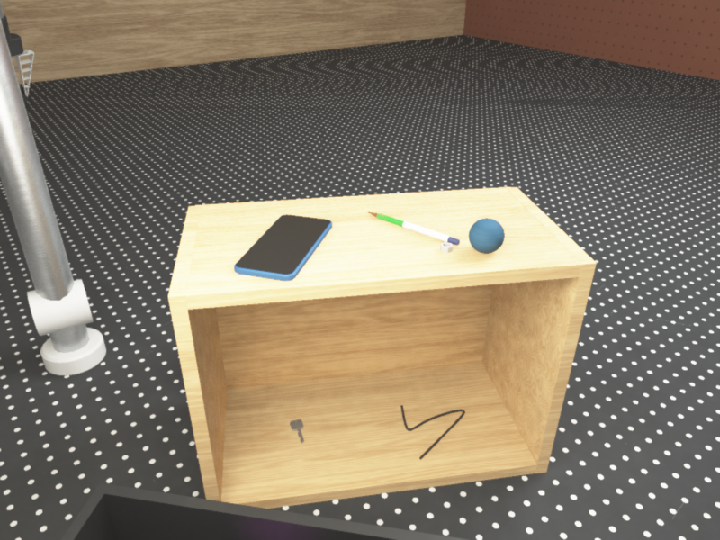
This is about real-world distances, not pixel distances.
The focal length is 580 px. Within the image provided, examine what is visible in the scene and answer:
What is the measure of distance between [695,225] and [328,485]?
1.226m

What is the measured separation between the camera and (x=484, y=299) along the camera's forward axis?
0.919 metres

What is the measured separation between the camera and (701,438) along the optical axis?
2.819 feet

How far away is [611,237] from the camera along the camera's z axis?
1434 mm

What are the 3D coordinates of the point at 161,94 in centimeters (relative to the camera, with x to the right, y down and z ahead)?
(-91.5, -81.1, 268.6)

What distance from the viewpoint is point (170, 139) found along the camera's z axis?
2.089m

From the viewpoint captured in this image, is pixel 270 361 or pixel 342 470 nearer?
pixel 342 470

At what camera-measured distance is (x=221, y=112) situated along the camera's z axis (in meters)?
2.420

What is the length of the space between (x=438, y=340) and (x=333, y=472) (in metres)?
0.280

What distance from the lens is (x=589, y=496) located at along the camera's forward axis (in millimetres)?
770

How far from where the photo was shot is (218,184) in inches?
67.60

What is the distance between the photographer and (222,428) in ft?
2.688

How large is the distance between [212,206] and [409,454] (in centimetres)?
43.1

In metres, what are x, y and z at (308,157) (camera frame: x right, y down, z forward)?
(-0.172, -0.375, 1.937)

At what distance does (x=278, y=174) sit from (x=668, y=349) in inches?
46.66

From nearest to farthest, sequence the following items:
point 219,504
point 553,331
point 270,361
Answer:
point 219,504, point 553,331, point 270,361

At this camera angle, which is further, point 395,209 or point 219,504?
point 395,209

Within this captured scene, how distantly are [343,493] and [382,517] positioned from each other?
0.059 m

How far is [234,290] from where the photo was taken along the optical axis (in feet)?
1.927

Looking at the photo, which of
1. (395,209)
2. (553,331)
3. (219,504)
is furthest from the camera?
(395,209)

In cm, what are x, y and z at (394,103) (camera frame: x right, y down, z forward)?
(15.3, -73.5, 256.6)

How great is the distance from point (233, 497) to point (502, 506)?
0.347 m

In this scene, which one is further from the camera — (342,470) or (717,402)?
(717,402)
